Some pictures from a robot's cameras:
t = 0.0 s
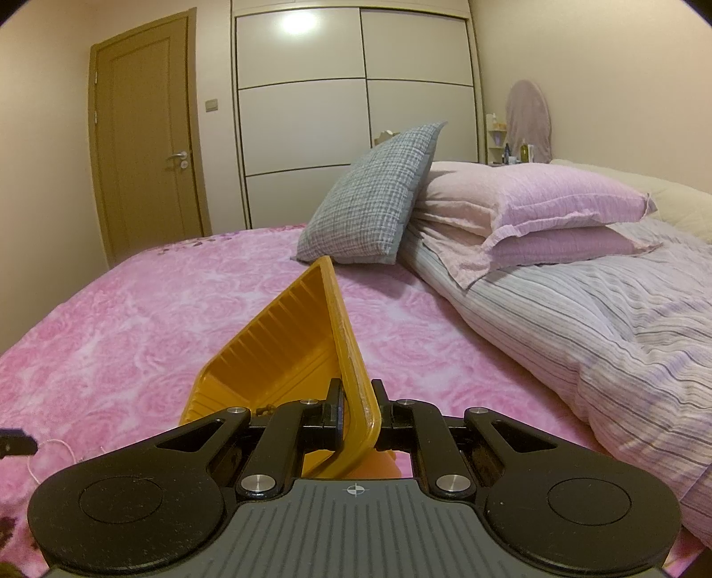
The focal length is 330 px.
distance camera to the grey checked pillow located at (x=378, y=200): 65 centimetres
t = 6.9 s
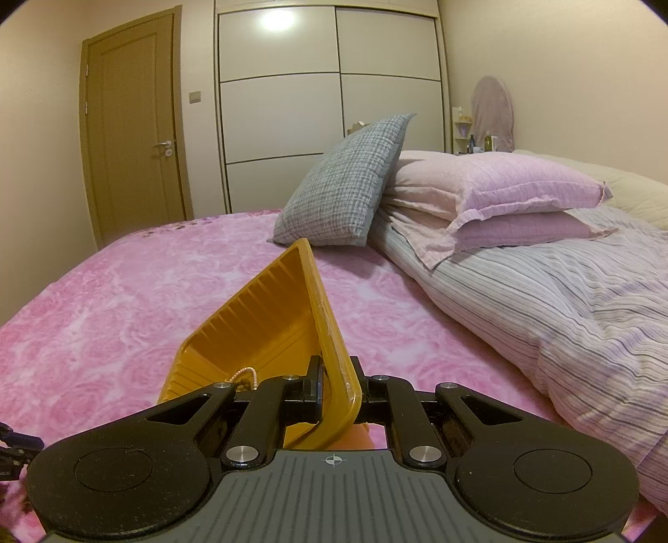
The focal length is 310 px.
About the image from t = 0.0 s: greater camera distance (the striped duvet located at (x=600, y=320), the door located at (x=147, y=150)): The door
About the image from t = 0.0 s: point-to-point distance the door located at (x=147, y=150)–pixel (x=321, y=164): 125 centimetres
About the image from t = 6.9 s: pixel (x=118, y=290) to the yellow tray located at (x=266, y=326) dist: 54 centimetres
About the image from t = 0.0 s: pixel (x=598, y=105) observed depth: 107 centimetres
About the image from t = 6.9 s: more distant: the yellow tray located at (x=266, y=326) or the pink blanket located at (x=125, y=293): The pink blanket
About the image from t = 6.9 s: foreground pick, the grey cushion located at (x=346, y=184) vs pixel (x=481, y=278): Pixel (x=481, y=278)
